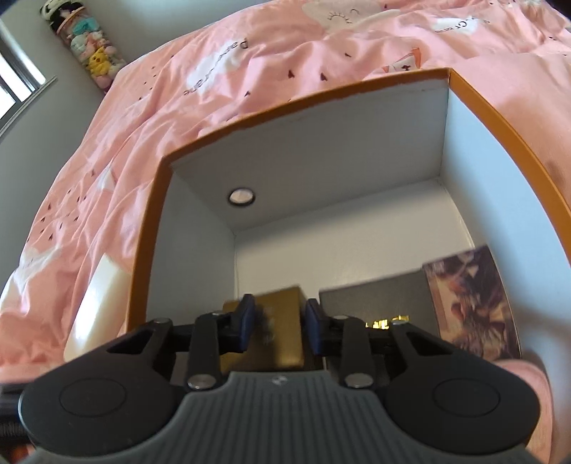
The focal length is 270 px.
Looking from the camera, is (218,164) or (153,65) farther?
(153,65)

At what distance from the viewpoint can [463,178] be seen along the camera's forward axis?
0.166 meters

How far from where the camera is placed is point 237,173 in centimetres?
19.4

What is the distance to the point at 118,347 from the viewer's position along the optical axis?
6.7cm

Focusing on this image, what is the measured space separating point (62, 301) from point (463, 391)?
0.406m

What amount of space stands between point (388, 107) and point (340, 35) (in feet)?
1.163

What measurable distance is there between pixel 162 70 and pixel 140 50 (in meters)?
1.496

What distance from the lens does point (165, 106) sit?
17.97 inches

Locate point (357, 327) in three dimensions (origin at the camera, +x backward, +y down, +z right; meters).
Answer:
(-0.087, 0.030, 0.026)

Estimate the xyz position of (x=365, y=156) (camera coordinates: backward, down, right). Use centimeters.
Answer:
(-18.9, -6.4, 6.3)

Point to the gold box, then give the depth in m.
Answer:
(282, 334), 0.127 m

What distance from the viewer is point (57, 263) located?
285 mm

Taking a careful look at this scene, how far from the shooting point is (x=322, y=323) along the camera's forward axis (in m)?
0.100

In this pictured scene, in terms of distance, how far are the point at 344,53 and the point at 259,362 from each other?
1.326 feet

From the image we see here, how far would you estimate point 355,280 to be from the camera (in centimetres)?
19.9

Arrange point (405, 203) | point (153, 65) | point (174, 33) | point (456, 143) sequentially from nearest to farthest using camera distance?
point (456, 143) < point (405, 203) < point (153, 65) < point (174, 33)

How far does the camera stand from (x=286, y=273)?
8.77 inches

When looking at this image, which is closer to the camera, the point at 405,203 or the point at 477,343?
the point at 477,343
